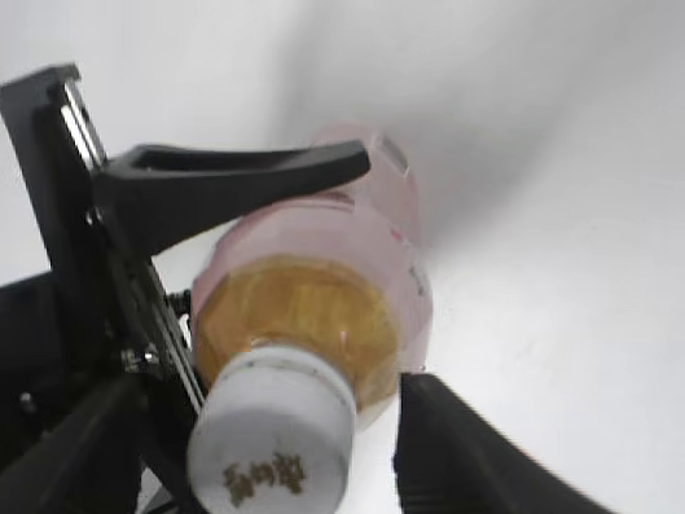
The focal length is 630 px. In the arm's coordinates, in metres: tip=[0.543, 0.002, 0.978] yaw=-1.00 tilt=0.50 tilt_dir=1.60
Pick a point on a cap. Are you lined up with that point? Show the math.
Cap: pixel (269, 442)
Where the gripper would land: (268, 420)
Error right in the picture ~ 0.009 m
Error up in the picture ~ 0.004 m
Picture right, in the arm's axes = (cos(yaw), sin(yaw)) = (cos(-1.00), sin(-1.00)) = (0.540, -0.841)
Picture up, in the arm's axes = (-sin(yaw), cos(yaw)) = (0.841, 0.540)
Move = error right * picture right + error up * picture up = 0.009 * (0.540, -0.841) + 0.004 * (0.841, 0.540) = (0.008, -0.005) m
Target = tip + move = (0.543, 0.002) + (0.008, -0.005) = (0.551, -0.003) m
Distance to move = sqrt(0.008**2 + (-0.005)**2) = 0.009 m
Lined up (within 0.02 m)? 0.009 < 0.02, so yes
